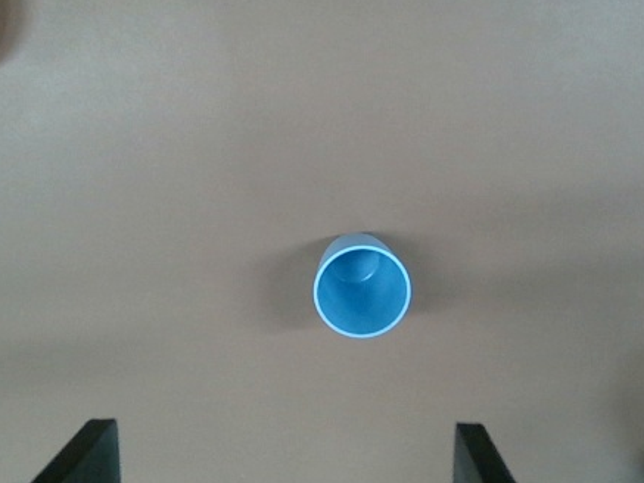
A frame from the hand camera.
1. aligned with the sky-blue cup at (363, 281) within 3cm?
No
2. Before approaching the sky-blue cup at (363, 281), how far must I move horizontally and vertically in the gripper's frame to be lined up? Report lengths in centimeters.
right by 5 and down by 4
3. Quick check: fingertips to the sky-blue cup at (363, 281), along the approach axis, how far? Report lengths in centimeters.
39
